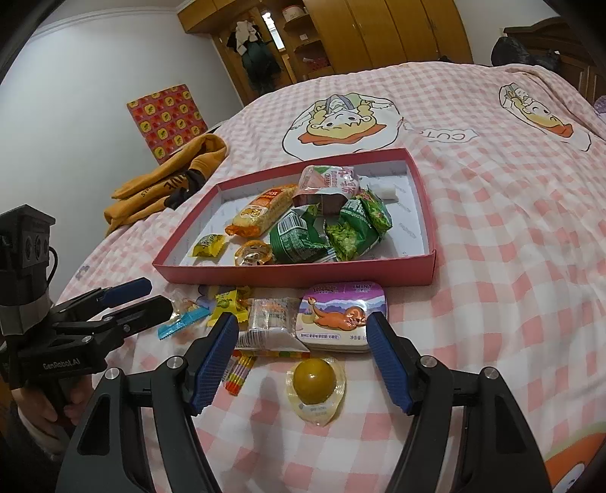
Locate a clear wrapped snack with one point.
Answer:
[271,322]

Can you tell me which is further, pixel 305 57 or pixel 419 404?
pixel 305 57

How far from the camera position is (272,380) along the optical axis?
5.40 inches

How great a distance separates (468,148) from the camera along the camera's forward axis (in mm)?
251

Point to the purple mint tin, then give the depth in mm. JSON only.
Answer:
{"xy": [336, 318], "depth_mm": 142}

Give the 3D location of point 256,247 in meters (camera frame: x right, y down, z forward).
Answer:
(-0.043, -0.007, 0.209)

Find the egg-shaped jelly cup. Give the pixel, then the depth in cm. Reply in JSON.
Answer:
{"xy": [316, 386], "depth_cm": 11.6}

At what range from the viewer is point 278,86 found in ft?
8.118

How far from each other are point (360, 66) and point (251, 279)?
8.865ft

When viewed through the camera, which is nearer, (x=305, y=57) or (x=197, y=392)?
(x=197, y=392)

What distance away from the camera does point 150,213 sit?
510 mm

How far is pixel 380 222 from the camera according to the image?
0.164m

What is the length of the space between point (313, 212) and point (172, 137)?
2300mm

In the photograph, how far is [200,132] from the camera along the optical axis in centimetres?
214.3

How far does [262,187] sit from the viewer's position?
1.065 ft

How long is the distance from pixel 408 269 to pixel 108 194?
75.11 inches

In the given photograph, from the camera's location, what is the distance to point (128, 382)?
2.37 inches

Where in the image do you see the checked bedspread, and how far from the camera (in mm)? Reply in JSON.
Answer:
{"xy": [492, 227], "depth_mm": 149}

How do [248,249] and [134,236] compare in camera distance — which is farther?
[134,236]

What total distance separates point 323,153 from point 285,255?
28.0 cm

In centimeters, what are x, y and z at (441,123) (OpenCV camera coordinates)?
(27.2, -25.9, 34.7)
